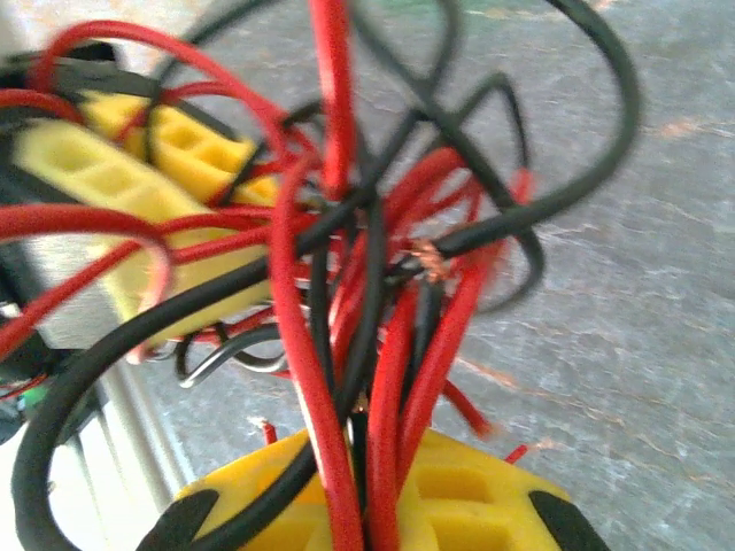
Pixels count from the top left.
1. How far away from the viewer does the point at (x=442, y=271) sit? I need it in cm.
7.3cm, roughly.
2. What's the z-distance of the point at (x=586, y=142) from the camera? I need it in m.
The depth is 0.265m.
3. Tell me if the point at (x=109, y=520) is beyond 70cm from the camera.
no
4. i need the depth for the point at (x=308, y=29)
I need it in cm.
I'd estimate 43.6cm.
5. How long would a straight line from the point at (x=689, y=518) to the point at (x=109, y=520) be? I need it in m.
Approximately 0.356m.
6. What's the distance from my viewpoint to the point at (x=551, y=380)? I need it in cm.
Looks like 22.7cm.
